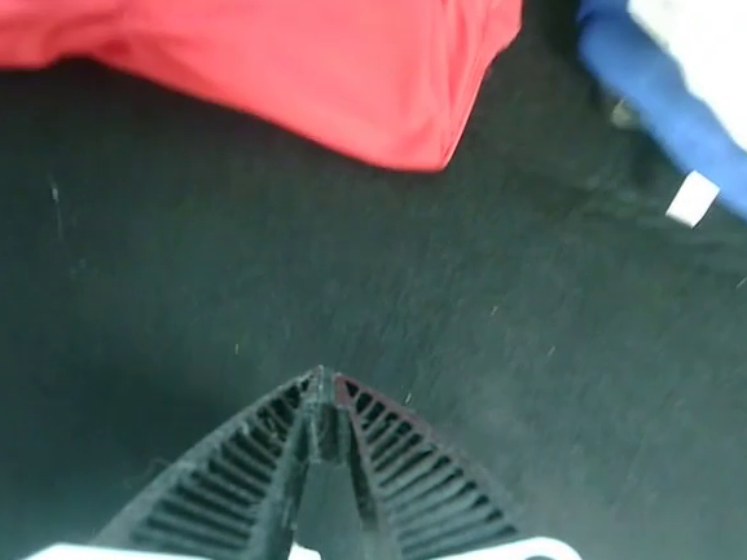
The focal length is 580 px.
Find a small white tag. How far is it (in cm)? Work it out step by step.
Position in the image: (693, 199)
Edges: (678, 192), (707, 209)
Size in the image = √((707 - 678)² + (209 - 192)²) = 34 px
True size ≈ 1.6 cm
Depth = focal length · true size / size in the image = 580 · 1.6 / 34 = 27.3 cm
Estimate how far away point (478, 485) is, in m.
0.095
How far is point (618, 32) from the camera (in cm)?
22.7
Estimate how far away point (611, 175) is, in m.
0.274
